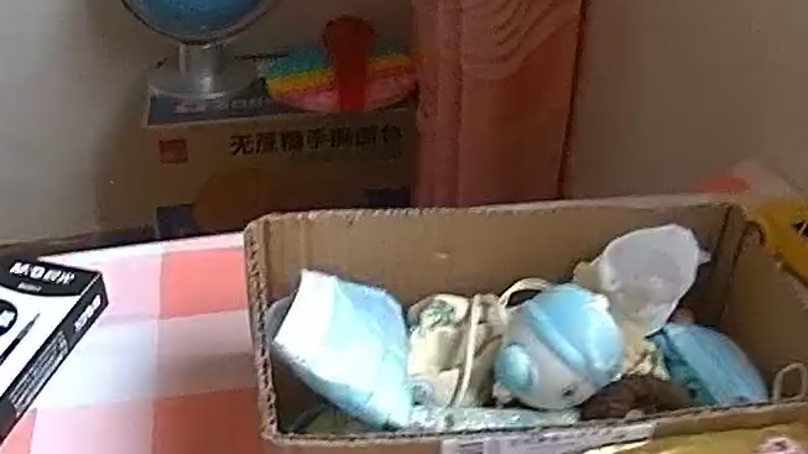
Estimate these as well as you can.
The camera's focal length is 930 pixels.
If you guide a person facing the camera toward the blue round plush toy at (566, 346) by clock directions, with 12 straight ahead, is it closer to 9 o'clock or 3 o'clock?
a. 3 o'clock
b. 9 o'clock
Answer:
b. 9 o'clock
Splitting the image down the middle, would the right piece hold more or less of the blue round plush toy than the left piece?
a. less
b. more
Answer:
b. more
